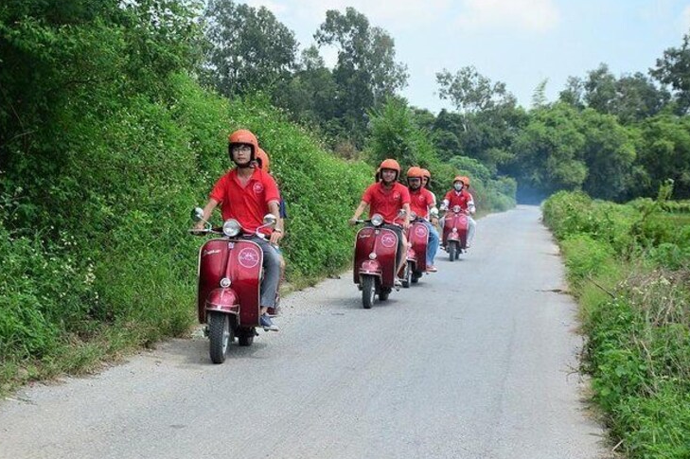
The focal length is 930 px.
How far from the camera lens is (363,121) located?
211ft

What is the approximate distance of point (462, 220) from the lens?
23581 mm

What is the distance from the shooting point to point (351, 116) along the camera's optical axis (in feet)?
212

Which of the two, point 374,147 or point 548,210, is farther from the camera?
point 548,210

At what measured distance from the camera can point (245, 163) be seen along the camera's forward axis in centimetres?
946

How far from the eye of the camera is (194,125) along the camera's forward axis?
45.9ft

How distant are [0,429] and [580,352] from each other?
6.36 metres

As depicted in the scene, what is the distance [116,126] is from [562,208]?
3344 centimetres

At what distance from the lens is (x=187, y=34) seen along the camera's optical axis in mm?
9489

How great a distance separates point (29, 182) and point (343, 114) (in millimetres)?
56701

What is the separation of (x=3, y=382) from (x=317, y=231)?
1060 centimetres

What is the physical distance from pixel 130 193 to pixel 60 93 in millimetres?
2039

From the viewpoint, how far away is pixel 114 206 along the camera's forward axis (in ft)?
33.5

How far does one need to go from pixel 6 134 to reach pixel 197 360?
2847 millimetres

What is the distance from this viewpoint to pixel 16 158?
888cm

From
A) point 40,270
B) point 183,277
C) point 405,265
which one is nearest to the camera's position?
point 40,270

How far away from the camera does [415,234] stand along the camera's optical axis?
16441 mm

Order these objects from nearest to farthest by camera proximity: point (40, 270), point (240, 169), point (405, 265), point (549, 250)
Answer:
point (40, 270) → point (240, 169) → point (405, 265) → point (549, 250)

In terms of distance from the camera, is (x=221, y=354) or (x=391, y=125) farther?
(x=391, y=125)

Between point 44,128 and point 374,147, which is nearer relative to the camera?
point 44,128

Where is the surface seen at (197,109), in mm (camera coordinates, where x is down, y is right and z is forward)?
(-1842, -2264, 14291)

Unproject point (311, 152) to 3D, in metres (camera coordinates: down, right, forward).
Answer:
(-1.59, -0.69, 19.35)

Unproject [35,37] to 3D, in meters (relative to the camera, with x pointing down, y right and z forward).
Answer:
(-1.59, -2.57, 7.72)
